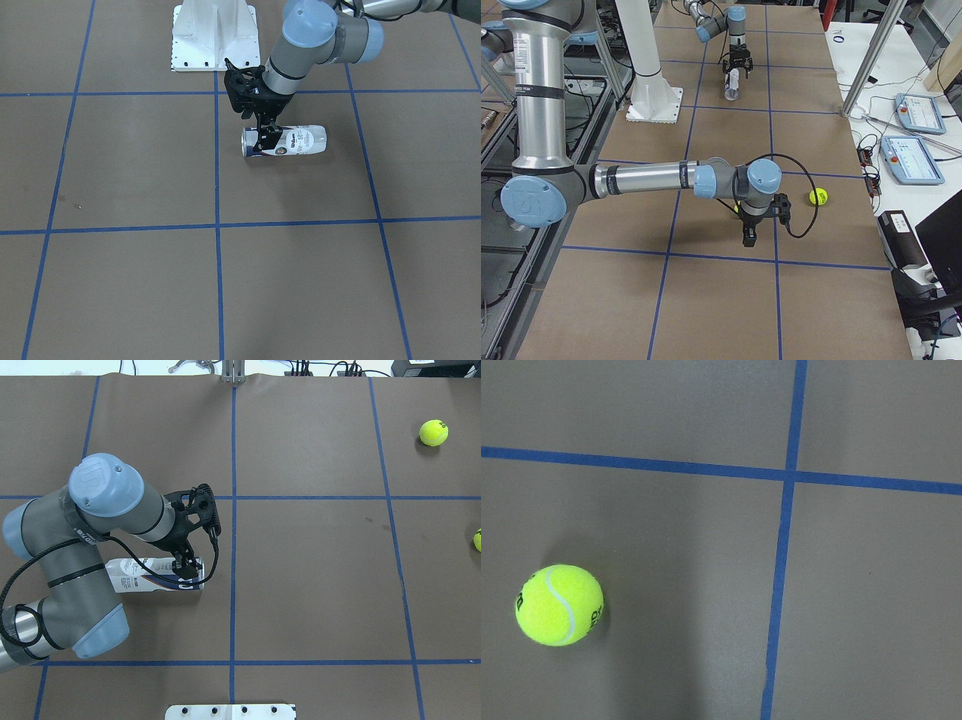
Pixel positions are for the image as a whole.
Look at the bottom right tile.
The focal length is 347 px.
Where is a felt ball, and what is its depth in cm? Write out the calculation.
Location: (559, 604)
Edges: (530, 576), (587, 633)
Apparent size = sqrt((587 - 530)**2 + (633 - 576)**2) = 81 px
True size ~ 6.5 cm
Depth = focal length * true size / apparent size = 347 * 6.5 / 81 = 27.8 cm
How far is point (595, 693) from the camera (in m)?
0.344
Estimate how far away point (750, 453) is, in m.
0.320
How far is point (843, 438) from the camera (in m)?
0.317
